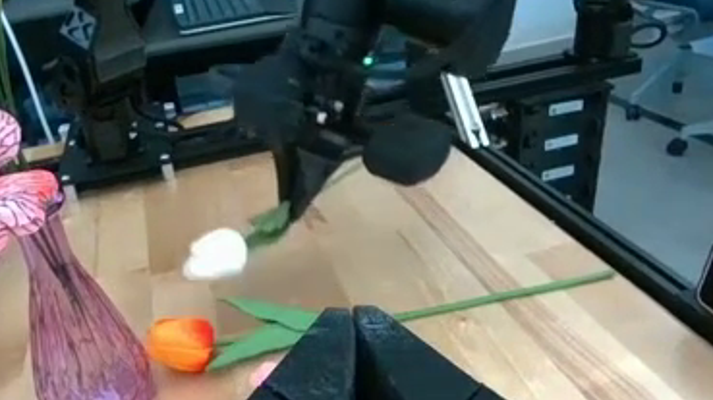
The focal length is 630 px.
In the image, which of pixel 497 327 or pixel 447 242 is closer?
pixel 497 327

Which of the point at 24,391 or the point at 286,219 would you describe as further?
the point at 286,219

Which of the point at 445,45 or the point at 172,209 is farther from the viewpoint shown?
the point at 172,209

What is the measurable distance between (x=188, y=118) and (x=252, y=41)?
255 mm

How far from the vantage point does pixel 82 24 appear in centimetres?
57.5

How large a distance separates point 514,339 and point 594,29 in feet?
1.723

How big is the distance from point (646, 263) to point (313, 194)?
0.243 meters

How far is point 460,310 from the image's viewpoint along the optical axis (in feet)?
1.449

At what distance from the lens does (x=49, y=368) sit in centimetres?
33.1

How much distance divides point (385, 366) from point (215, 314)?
390 millimetres

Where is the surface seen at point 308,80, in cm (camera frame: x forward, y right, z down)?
(40.0, -3.2, -7.6)

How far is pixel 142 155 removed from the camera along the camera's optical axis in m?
0.679

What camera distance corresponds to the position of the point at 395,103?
0.774m

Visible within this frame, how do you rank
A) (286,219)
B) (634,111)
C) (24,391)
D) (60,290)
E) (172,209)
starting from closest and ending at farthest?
1. (60,290)
2. (24,391)
3. (286,219)
4. (172,209)
5. (634,111)

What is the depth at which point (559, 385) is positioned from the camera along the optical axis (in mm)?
375

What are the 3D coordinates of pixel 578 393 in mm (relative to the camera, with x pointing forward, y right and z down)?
(368, 125, 110)

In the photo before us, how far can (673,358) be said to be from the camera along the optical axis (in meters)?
0.392

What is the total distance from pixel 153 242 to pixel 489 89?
1.477ft

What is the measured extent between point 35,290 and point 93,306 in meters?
0.032

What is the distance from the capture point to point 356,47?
1.339 ft

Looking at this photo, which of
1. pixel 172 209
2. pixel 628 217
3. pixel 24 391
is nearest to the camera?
pixel 24 391

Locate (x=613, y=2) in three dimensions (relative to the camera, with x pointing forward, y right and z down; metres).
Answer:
(0.777, 0.293, -0.227)

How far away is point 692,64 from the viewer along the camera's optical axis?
9.356ft
